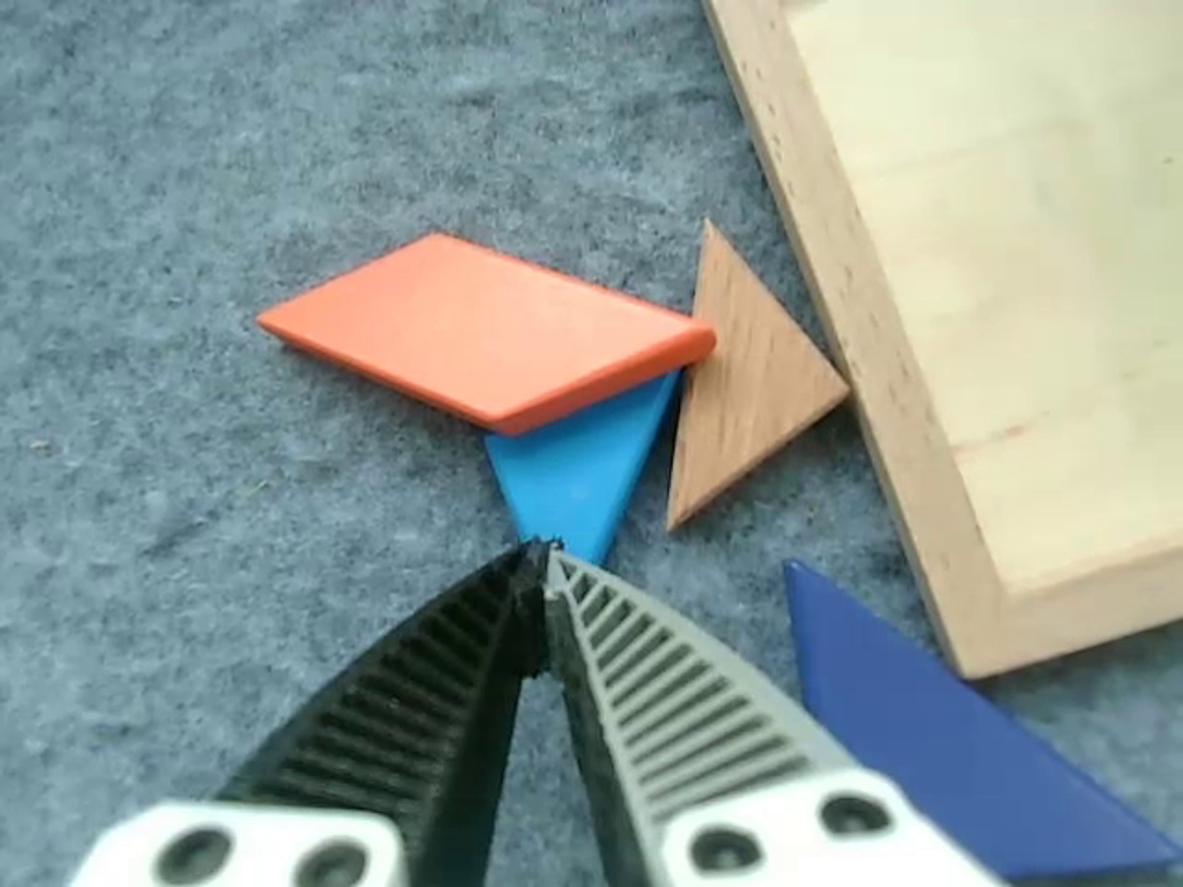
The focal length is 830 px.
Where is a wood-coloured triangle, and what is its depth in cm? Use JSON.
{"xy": [749, 379], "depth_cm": 12.0}
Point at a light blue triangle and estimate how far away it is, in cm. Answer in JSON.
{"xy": [583, 472], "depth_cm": 12.4}
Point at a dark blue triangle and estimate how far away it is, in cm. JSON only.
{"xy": [925, 758], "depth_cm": 11.2}
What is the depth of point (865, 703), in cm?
11.5
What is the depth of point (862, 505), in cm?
12.6
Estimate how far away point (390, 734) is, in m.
0.086
